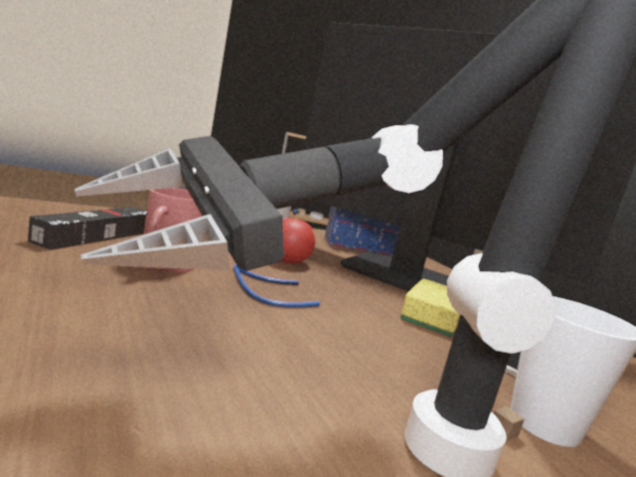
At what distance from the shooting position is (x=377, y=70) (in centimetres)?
81.6

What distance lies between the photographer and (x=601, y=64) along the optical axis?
0.262 metres

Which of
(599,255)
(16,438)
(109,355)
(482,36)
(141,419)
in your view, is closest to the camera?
(16,438)

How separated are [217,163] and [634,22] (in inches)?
10.82

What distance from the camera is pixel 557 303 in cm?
43.1

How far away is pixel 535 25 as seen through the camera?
11.32 inches

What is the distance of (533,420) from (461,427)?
121mm

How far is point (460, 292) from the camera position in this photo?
0.312 m

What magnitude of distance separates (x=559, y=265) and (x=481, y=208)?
149 mm

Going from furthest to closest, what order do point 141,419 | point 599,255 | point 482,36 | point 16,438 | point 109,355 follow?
point 482,36 > point 599,255 > point 109,355 > point 141,419 > point 16,438

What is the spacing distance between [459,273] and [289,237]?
0.413 m

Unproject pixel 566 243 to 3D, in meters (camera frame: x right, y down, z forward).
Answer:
(0.387, 0.008, 0.682)

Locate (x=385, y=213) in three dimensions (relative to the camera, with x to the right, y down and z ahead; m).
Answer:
(0.127, -0.048, 0.830)

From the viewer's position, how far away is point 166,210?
557 mm

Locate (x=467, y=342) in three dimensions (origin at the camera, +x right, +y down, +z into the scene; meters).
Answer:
(0.105, 0.073, 0.307)

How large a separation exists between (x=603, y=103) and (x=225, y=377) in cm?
34.0

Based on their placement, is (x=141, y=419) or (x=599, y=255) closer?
(x=141, y=419)

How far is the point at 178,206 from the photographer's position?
567 mm

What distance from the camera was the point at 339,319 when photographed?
0.554 m

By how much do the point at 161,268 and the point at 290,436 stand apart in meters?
0.341

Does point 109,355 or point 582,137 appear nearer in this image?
point 582,137

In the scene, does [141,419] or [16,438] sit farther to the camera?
[141,419]

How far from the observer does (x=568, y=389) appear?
368 millimetres
